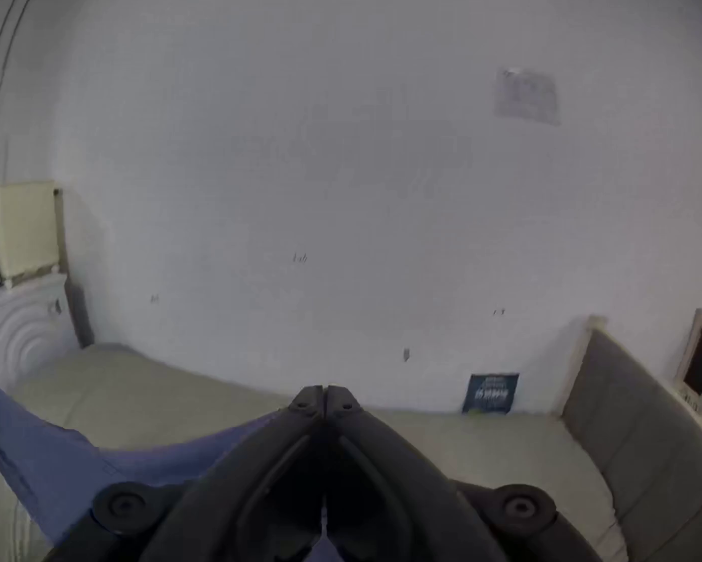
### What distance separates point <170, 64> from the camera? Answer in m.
About 0.718 m.

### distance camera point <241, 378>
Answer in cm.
About 98.7 cm.

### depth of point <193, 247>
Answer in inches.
About 34.8 in.

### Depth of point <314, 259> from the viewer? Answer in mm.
About 827 mm.

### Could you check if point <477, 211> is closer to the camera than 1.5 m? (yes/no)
Yes.

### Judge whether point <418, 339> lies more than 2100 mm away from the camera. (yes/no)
No.

